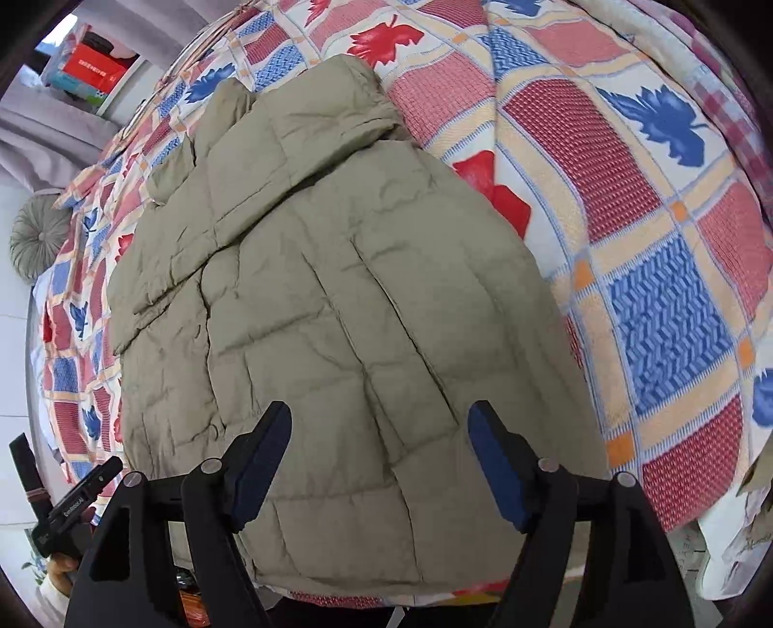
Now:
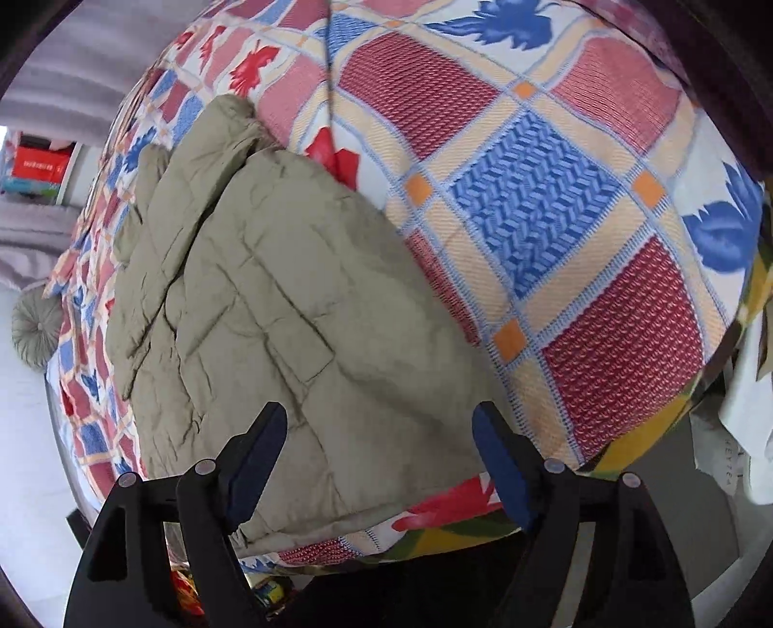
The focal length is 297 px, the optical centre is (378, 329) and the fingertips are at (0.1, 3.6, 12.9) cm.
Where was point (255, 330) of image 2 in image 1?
[350, 362]
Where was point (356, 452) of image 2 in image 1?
[455, 529]
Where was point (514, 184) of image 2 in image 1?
[659, 306]
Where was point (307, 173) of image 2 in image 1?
[473, 197]
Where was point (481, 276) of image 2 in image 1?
[614, 383]
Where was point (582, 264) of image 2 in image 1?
[691, 403]
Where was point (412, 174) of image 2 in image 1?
[582, 256]
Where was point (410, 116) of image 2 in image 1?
[592, 192]
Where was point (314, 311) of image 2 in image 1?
[447, 369]
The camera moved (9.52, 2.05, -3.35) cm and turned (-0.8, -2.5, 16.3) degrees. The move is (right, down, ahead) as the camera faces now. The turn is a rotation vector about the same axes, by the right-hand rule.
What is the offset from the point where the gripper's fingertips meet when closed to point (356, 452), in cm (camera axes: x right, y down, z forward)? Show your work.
Same point in image 1: (455, 529)
Lens distortion: too large to triangulate
Depth by eye ≈ 17.2 cm
Right of the camera ≈ -1.4 cm
Down from the camera ≈ 7.6 cm
From the fingertips = (right, down, depth) − fingertips = (-1.4, 7.6, 17.2) − (0.1, 3.6, 12.9) = (-1.5, 4.0, 4.3) cm
Between the fingers? no
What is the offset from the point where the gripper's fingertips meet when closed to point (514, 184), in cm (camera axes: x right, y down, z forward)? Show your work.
Same point in image 1: (659, 306)
Lens distortion: too large to triangulate
Depth by eye ≈ 15.2 cm
Right of the camera ≈ 8.3 cm
Down from the camera ≈ -8.9 cm
From the fingertips = (right, down, depth) − fingertips = (8.3, -8.9, 15.2) − (0.1, 3.6, 12.9) = (8.2, -12.5, 2.3) cm
Between the fingers? no
